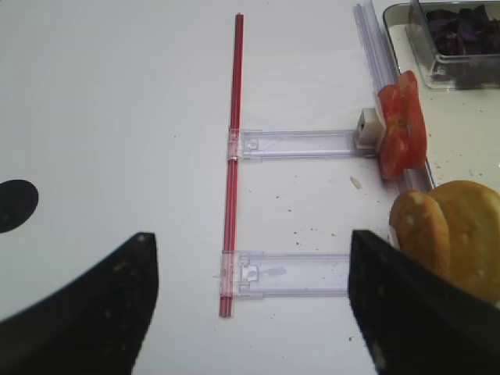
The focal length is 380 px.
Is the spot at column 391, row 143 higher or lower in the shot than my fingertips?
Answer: higher
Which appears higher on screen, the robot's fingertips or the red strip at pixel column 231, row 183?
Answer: the red strip at pixel column 231, row 183
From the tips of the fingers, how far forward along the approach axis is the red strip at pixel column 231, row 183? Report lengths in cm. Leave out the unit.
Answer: 24.8
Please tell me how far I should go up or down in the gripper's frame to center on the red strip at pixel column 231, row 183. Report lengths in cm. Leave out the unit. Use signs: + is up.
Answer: -8.2
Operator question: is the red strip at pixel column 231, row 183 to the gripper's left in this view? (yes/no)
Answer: yes
